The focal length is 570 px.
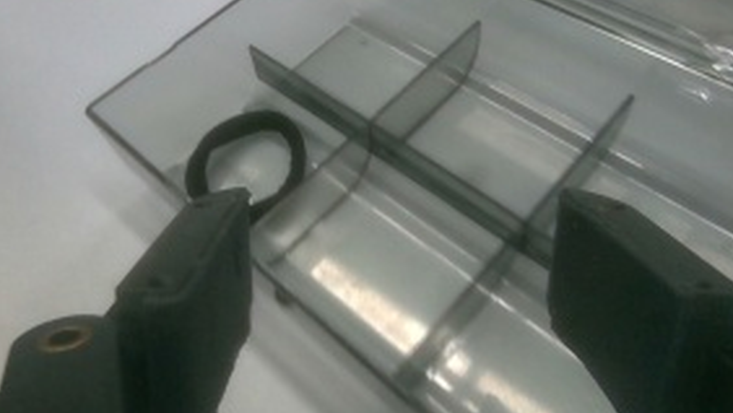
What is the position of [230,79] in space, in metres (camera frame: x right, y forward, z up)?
(-0.051, 0.209, 0.048)

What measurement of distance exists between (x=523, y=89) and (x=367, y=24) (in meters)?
0.073

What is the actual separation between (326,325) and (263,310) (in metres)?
0.024

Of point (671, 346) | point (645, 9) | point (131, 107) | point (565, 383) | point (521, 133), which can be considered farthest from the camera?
point (645, 9)

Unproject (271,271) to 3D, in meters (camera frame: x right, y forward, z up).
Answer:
(-0.031, 0.185, -0.021)

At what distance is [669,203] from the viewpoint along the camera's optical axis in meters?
0.185

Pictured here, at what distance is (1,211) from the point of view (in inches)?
8.35

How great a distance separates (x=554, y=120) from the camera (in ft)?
0.663

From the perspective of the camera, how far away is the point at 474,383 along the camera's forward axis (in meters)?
0.162

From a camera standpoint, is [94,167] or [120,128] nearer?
[120,128]

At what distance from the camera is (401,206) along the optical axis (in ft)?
0.629

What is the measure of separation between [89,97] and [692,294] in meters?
0.240

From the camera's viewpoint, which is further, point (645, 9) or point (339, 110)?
point (645, 9)

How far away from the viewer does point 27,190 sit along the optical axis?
0.216 metres

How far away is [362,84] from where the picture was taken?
223 millimetres

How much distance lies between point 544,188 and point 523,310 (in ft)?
0.144

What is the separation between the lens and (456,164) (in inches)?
7.79

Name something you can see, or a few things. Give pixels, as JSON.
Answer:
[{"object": "black hair tie", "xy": [245, 157]}]
